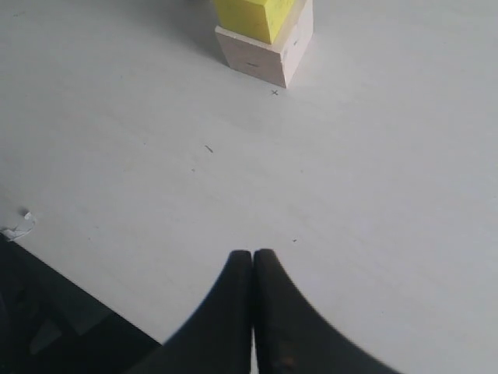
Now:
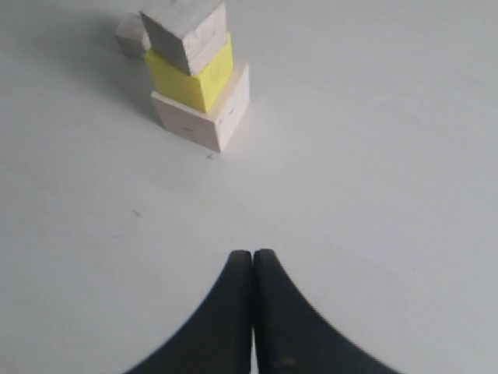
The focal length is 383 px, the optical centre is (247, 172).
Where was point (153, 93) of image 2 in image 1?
[217, 28]
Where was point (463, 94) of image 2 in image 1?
out of view
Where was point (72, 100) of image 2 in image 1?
[141, 44]
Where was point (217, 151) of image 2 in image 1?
[283, 87]
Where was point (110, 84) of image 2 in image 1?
[174, 26]
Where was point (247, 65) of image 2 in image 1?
out of view
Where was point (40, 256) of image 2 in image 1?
[123, 190]
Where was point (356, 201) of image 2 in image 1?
[431, 131]
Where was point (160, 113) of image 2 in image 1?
[224, 50]
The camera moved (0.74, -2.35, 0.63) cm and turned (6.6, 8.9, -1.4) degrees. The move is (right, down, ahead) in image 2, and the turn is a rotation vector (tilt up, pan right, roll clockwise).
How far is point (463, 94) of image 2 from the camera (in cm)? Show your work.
Same point in image 1: out of view, so can't triangulate
Estimated depth ≈ 48.7 cm
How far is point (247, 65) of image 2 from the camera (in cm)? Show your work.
Same point in image 1: out of view, so can't triangulate
Estimated depth ≈ 42.6 cm
